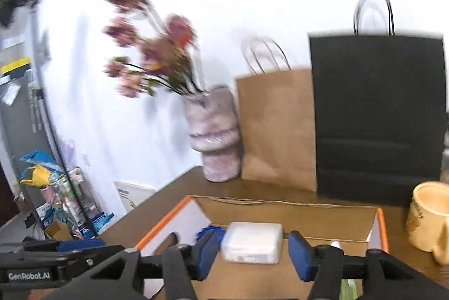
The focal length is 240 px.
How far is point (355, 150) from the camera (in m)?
0.411
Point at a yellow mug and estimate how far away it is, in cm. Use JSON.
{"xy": [435, 223], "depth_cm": 26.2}
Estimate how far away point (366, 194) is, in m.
0.434
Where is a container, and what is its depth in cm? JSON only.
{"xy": [252, 246], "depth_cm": 33.5}
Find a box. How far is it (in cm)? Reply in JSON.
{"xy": [383, 227], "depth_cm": 26.9}
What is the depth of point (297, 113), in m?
0.479
